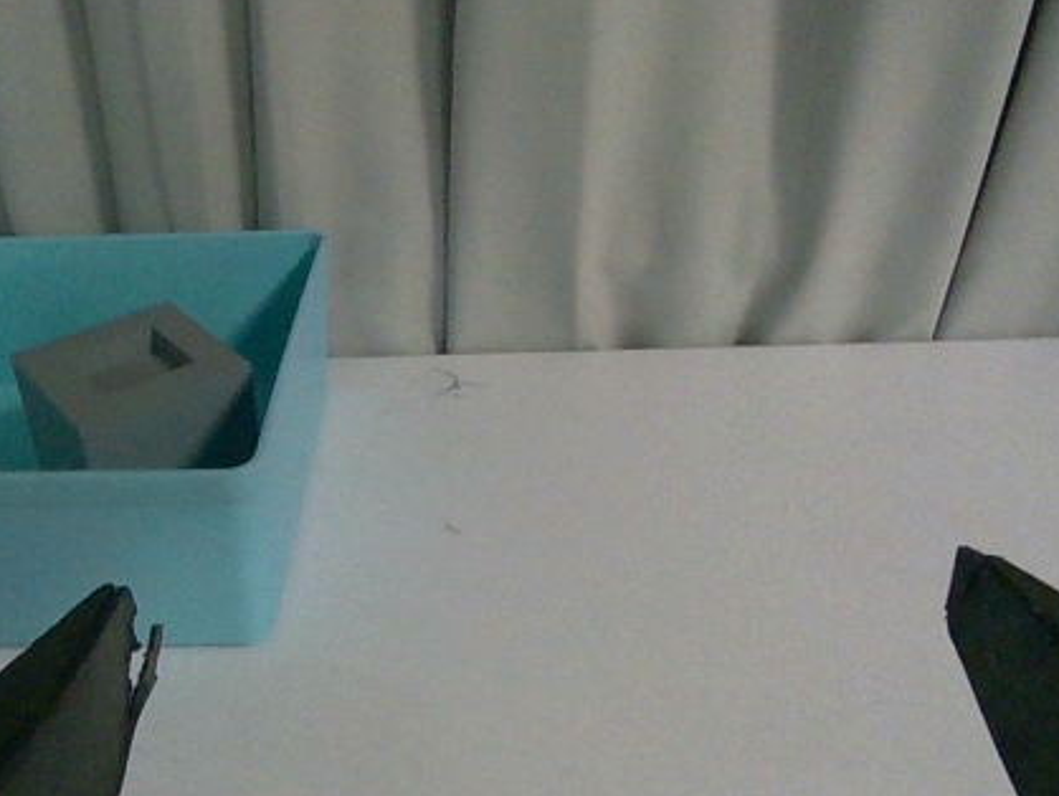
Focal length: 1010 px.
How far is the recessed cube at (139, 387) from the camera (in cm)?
51.8
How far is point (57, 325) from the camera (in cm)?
62.4
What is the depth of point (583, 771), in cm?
39.8
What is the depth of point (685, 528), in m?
0.52
